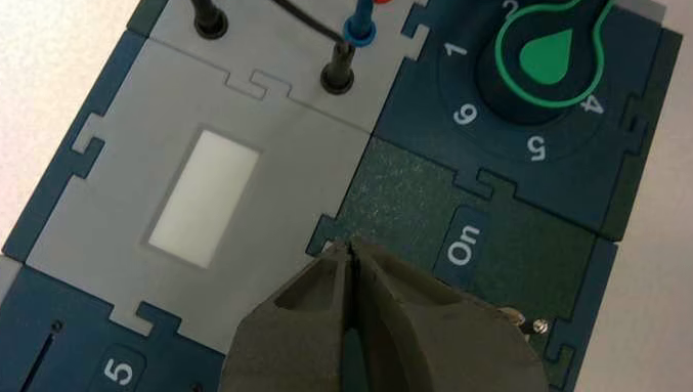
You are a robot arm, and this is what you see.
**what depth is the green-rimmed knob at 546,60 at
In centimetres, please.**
16.9

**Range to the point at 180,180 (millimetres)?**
168

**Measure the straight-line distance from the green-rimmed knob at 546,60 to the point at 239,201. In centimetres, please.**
12.8

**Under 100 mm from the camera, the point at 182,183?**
nope

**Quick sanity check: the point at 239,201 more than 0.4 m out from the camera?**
nope

